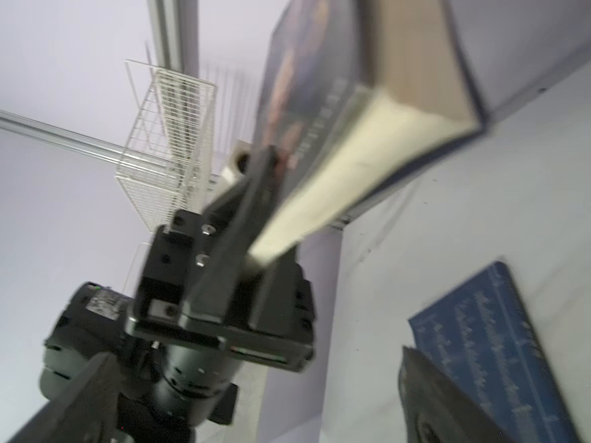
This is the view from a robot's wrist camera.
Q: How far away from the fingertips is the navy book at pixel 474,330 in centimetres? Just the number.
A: 31.6
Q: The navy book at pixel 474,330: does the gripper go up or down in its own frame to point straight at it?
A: down
